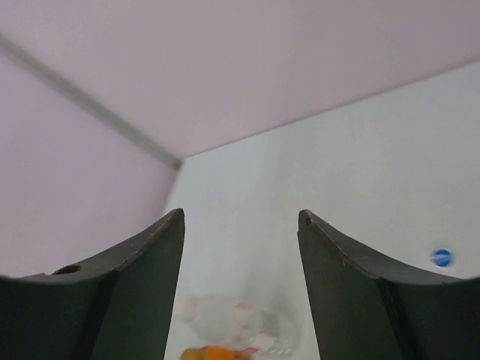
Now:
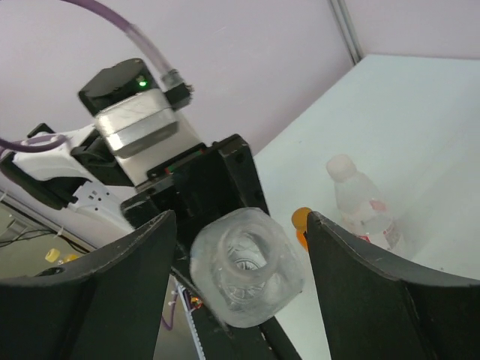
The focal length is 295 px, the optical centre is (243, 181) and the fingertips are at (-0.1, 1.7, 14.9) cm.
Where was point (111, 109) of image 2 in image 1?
out of view
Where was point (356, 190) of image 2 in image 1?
[214, 311]
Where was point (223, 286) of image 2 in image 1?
out of view
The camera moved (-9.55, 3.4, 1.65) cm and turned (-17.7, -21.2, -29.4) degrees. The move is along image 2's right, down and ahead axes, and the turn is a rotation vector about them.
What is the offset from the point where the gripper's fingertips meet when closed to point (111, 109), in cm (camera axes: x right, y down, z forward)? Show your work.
Match in image 1: out of view, so can't triangulate
Depth by eye ≈ 17.3 cm
Right of the camera = (x − centre x) × depth ÷ focal length = (111 − 243) × 17.3 ÷ 295 = -7.7 cm
Down from the camera = (y − centre y) × depth ÷ focal length = (109 − 181) × 17.3 ÷ 295 = -4.2 cm
From the fingertips = (right, down, depth) − fingertips = (-7.7, -4.2, 17.3) − (-0.1, 1.7, 14.9) = (-7.6, -5.9, 2.4) cm
Would the fingertips close on that exact spot? no
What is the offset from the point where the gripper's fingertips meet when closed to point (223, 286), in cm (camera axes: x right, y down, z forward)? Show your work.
Match in image 1: out of view, so can't triangulate
Depth by eye ≈ 16.7 cm
Right of the camera = (x − centre x) × depth ÷ focal length = (223 − 243) × 16.7 ÷ 295 = -1.1 cm
Down from the camera = (y − centre y) × depth ÷ focal length = (286 − 181) × 16.7 ÷ 295 = 5.9 cm
From the fingertips = (right, down, depth) − fingertips = (-1.1, 5.9, 16.7) − (-0.1, 1.7, 14.9) = (-1.0, 4.2, 1.8) cm
Would the fingertips close on that exact spot? no
